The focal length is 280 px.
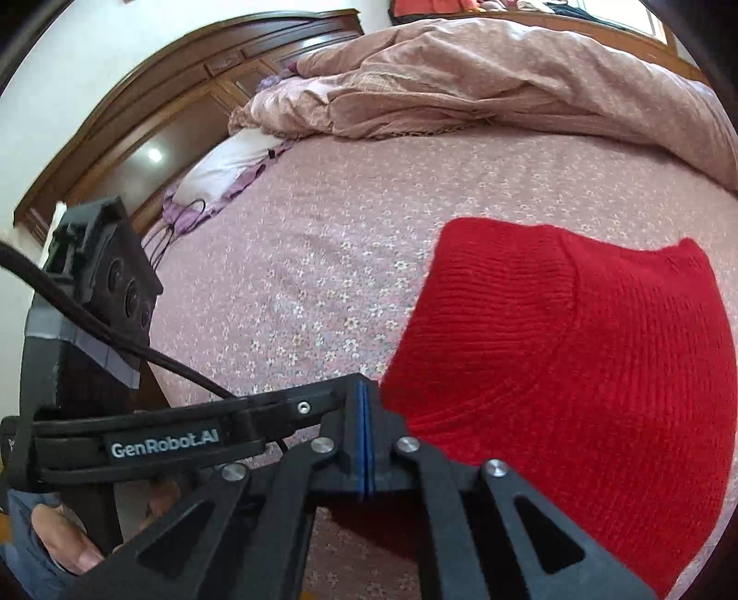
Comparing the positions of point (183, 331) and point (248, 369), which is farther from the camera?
point (183, 331)

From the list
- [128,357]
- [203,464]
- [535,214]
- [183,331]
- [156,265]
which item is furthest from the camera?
[156,265]

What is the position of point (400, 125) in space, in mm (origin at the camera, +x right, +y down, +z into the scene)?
(76, -336, 413)

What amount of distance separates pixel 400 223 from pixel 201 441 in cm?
27.5

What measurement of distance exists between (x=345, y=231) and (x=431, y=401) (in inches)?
9.44

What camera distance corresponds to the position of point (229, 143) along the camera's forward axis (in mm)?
687

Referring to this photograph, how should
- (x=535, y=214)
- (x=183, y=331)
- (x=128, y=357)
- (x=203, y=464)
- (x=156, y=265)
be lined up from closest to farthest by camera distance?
(x=203, y=464), (x=128, y=357), (x=535, y=214), (x=183, y=331), (x=156, y=265)

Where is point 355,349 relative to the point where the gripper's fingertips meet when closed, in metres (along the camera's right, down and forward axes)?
(-0.003, -0.011, 0.087)

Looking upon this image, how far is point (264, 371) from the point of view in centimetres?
23.7

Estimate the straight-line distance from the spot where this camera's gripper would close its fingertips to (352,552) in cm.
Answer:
11.7

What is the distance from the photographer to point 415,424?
0.118m

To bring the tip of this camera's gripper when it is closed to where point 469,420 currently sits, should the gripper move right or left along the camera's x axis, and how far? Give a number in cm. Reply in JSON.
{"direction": "right", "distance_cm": 4.7}

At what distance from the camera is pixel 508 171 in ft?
0.928

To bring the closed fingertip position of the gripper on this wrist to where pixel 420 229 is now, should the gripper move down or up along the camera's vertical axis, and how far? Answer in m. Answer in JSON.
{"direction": "up", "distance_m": 0.125}

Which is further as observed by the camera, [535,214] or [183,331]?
[183,331]

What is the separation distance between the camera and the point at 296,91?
557 millimetres

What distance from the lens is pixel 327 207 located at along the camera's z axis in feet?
1.185

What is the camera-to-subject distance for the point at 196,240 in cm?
47.6

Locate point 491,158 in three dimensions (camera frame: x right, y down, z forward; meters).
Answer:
(0.181, -0.214, 0.307)

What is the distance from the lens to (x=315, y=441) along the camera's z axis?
3.17 inches

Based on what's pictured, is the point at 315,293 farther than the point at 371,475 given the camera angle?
Yes

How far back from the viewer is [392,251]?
261 millimetres

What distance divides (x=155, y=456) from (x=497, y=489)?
100mm

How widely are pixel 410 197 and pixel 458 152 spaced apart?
12.8 centimetres

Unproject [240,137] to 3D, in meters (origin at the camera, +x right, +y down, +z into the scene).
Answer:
(-0.365, -0.555, 0.695)

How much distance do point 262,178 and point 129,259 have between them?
54.0 centimetres

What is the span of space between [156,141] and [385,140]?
2.967ft
